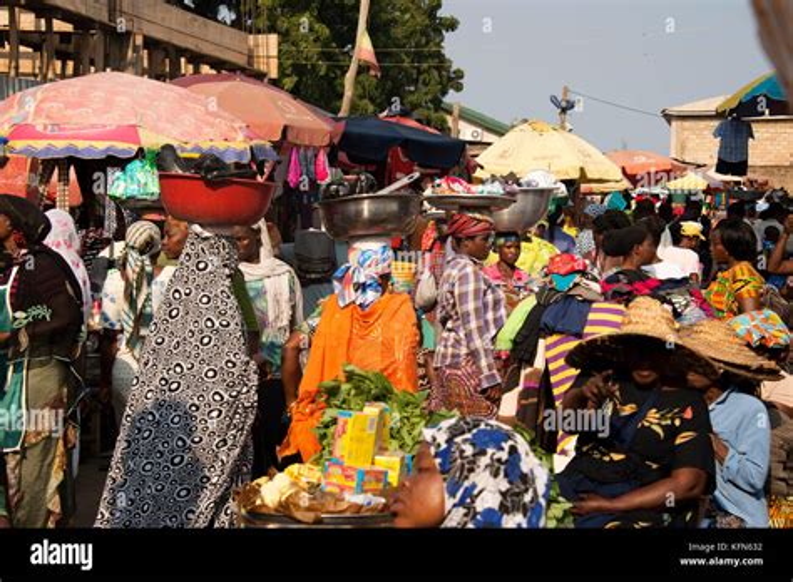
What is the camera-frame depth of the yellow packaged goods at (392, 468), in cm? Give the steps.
Edge pixels: (373, 464), (411, 464)
Actual size across the line of sight ≈ 14.3 cm
Size in pixels = 411 - 373 = 38 px
Focal length ≈ 1410 px
Distance from the camera = focal length * actual size / size in pixels = 1410 * 14.3 / 38 = 530.6 cm
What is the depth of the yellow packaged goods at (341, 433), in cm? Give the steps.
Edge pixels: (345, 410), (335, 458)
Actual size across the line of sight ≈ 19.3 cm
Size in pixels = sqrt((345 - 335)^2 + (458 - 410)^2) = 49 px
Distance from the camera = focal length * actual size / size in pixels = 1410 * 19.3 / 49 = 555.4 cm
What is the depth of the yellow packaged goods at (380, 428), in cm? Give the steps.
Edge pixels: (371, 402), (386, 451)
Actual size across the line of sight ≈ 20.1 cm
Size in pixels = sqrt((386 - 371)^2 + (451 - 402)^2) = 51 px
Distance from the camera = focal length * actual size / size in pixels = 1410 * 20.1 / 51 = 555.7 cm
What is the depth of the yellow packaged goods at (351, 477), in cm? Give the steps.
Edge pixels: (322, 474), (387, 484)
Actual size across the line of sight ≈ 24.6 cm
Size in pixels = sqrt((387 - 322)^2 + (484 - 474)^2) = 66 px
Distance from the camera = focal length * actual size / size in pixels = 1410 * 24.6 / 66 = 525.5 cm
